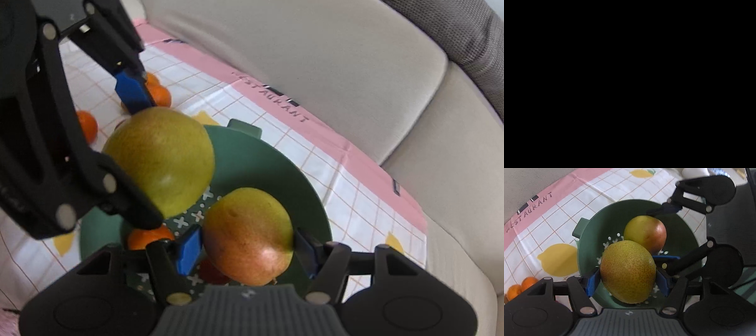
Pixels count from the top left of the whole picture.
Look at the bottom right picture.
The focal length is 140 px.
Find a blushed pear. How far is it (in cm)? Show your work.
Position in the image: (645, 233)
Edges: (628, 222), (665, 243)
Apparent size = sqrt((665 - 628)^2 + (243 - 222)^2) = 43 px
True size ≈ 6.7 cm
Distance from the camera = focal length * true size / apparent size = 140 * 6.7 / 43 = 21.8 cm
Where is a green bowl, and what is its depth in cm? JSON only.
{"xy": [591, 243], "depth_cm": 22.8}
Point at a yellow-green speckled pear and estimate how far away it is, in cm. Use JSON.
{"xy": [628, 271], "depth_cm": 11.9}
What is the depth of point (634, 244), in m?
0.142
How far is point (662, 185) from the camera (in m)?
0.393
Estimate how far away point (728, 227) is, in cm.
11.8
